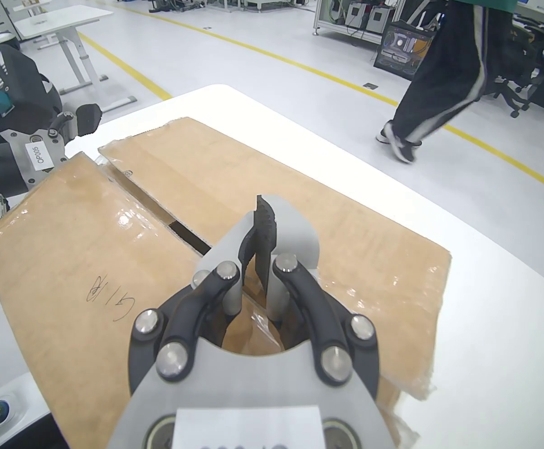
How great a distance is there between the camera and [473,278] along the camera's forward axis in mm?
331

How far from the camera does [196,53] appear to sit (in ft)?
7.520

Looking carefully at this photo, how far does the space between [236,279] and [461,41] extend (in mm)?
1449

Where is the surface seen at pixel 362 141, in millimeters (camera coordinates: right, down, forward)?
(622, -576, 1508)

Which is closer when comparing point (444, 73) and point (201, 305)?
point (201, 305)

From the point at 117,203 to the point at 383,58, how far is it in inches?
113.76

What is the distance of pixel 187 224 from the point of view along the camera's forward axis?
6.31 inches

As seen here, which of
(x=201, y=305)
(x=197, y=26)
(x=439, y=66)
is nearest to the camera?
(x=201, y=305)

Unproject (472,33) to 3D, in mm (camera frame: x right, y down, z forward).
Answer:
(880, -828, 841)

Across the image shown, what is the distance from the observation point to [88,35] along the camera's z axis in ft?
8.910

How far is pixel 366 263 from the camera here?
0.154m

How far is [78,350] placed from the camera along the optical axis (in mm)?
115

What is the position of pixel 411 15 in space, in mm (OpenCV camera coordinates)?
(1404, -2072, 1951)

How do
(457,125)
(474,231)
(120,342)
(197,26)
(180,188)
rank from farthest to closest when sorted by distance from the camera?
(197,26) → (457,125) → (474,231) → (180,188) → (120,342)

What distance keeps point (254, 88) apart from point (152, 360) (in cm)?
221.4

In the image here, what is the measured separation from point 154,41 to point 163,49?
415mm

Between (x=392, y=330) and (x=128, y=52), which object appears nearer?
(x=392, y=330)

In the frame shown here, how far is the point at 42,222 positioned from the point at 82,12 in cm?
221.4

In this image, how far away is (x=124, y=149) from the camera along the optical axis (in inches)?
8.25

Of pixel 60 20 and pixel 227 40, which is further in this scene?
pixel 227 40

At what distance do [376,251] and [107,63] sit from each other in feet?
10.720

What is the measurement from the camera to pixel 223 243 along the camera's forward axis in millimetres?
102

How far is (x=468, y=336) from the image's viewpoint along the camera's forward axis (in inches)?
11.27
